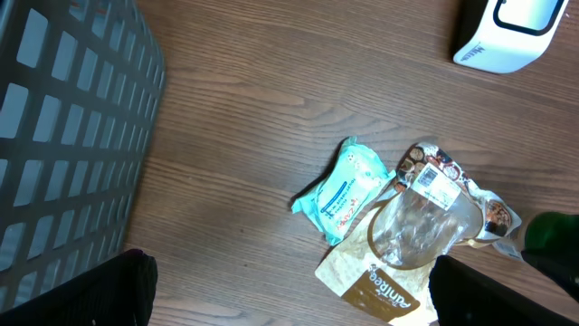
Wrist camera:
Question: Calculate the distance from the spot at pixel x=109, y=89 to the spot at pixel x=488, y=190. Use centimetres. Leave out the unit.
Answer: 43.0

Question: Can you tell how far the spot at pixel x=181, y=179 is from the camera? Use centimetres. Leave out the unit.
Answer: 37.5

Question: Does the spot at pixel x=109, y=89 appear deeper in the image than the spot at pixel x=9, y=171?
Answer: yes

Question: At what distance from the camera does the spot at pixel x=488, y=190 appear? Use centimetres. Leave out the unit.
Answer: 37.2

